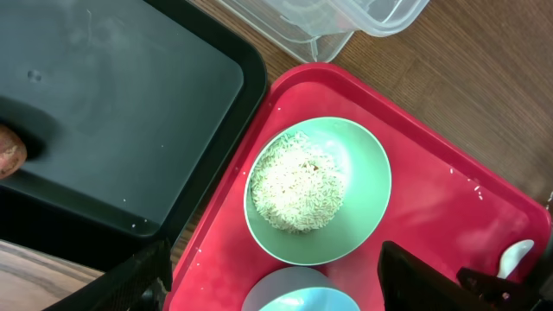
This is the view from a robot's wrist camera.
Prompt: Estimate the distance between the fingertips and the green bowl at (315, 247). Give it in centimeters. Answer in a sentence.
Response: The separation between the fingertips and the green bowl measures 15.8 centimeters.

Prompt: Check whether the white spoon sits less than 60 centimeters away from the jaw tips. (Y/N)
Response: Y

